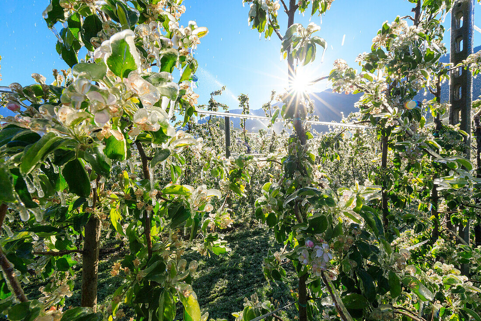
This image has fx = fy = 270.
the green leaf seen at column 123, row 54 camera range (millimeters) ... 471
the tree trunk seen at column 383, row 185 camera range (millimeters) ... 1641
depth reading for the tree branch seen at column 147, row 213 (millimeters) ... 732
